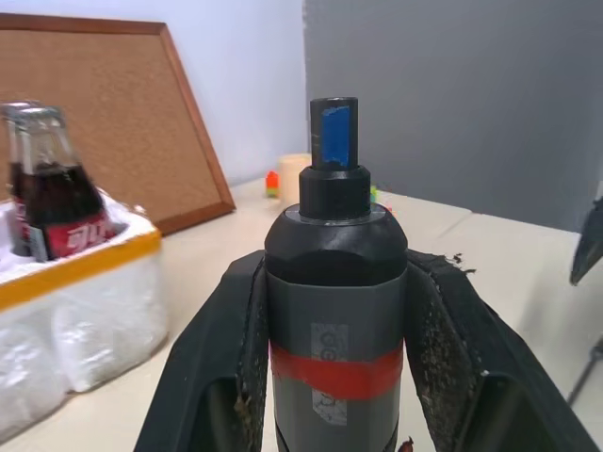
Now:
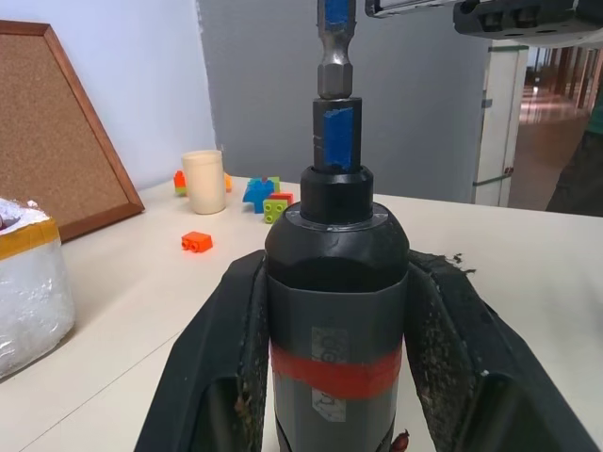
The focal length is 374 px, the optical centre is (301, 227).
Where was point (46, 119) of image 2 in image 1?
[155, 115]
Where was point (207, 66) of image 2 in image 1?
[307, 64]
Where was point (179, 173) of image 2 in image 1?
[271, 174]
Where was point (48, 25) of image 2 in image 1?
[164, 24]
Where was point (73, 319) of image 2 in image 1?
[166, 330]
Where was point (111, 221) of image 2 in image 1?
[204, 219]
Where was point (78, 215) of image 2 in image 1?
[175, 211]
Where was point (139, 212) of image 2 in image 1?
[230, 211]
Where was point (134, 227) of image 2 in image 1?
[225, 227]
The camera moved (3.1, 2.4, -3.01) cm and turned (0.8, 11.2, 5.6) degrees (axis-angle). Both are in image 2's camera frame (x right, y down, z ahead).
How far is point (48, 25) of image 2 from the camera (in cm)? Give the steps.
Same point in image 1: (164, 24)
Lens distortion: small
Corrected for the turn = (164, 24) rotated by (-0.8, -11.2, -5.6) degrees = (53, 29)
Parallax in x = 53 - 48 = 5 px, too small to triangulate
Estimated depth ≈ 54.4 cm
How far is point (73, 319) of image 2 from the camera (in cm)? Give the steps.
Same point in image 1: (166, 330)
Lens distortion: small
Corrected for the turn = (166, 330) rotated by (-0.8, -11.2, -5.6) degrees = (88, 364)
Parallax in y = 364 - 319 = 45 px
Pixels from centre = 364 - 227 = 137 px
Depth = (focal length * move down - pixels from centre * move ahead) / parallax = (374 * 2.4 - 137 * (-3.01)) / 45 = (897.6 - (-412.37)) / 45 = 1309.97 / 45 = 29.1 cm
